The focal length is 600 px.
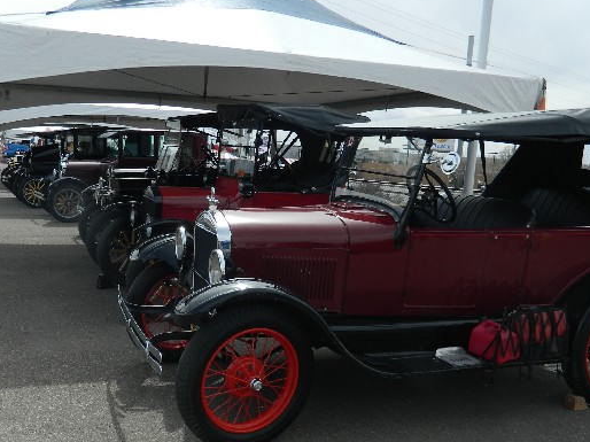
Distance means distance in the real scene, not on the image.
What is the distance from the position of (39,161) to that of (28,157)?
92 centimetres

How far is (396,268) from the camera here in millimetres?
3581

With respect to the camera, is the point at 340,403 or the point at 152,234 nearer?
the point at 340,403

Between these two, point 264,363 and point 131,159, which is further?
point 131,159

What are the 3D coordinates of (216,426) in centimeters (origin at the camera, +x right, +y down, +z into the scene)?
(-39, 103, 300)

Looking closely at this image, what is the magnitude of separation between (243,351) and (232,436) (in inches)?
35.6

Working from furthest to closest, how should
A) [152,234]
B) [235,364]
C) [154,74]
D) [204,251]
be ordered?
[154,74], [152,234], [204,251], [235,364]

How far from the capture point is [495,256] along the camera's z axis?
373 cm

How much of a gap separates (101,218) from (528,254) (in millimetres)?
4790

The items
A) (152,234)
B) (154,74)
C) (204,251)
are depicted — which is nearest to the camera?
(204,251)

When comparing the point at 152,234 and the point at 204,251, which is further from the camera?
the point at 152,234

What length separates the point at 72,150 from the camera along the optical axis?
43.3 feet

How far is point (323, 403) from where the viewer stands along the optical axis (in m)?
3.74

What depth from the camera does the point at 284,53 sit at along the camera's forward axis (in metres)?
6.10

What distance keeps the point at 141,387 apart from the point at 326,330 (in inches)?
57.6

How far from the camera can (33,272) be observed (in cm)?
706

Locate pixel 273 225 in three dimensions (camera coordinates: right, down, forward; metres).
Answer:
(-0.12, 0.03, 3.46)

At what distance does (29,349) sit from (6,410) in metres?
1.09

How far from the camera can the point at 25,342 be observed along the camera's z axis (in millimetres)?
4655

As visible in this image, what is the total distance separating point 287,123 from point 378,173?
7.54 ft

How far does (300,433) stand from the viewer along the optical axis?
131 inches

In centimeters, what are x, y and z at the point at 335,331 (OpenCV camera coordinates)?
(23, 63, 341)

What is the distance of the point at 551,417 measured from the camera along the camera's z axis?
3.69 metres
